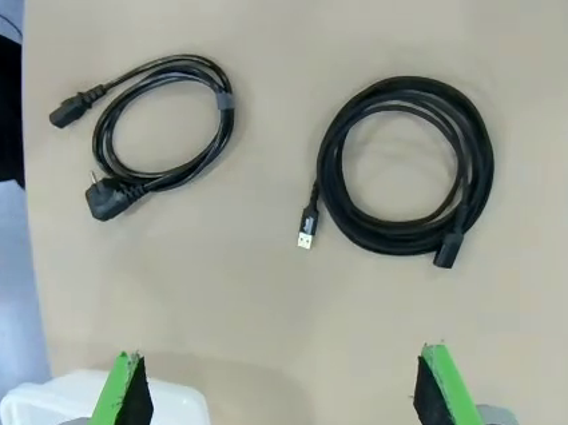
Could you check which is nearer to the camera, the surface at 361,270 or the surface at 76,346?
surface at 361,270
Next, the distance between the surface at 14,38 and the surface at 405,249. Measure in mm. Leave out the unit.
1720
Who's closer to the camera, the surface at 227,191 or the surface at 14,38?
surface at 227,191
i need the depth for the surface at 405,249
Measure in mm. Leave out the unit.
388
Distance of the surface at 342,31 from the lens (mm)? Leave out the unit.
386
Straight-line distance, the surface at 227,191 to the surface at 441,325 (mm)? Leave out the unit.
223
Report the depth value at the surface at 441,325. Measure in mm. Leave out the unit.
398
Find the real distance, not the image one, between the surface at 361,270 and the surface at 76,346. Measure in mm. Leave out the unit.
332
